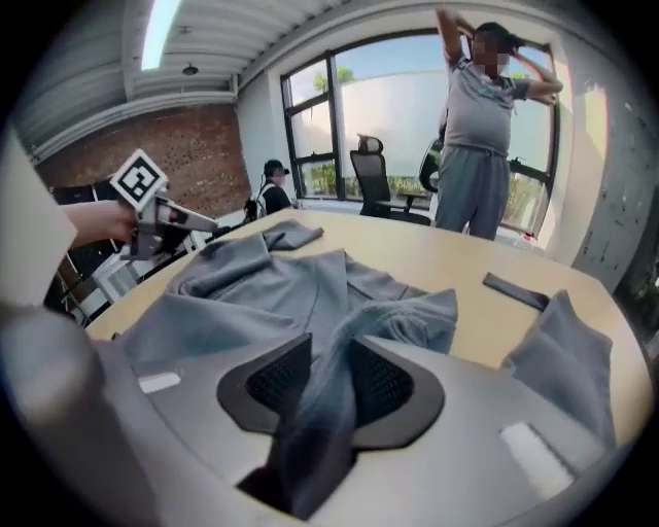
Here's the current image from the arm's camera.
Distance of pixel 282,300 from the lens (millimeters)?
176 mm
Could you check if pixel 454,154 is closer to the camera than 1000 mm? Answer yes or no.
yes
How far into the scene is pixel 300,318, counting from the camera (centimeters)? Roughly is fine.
15 cm
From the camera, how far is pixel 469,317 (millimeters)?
127 mm
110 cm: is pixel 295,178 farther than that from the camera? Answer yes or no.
yes
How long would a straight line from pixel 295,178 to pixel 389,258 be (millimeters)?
2703 mm
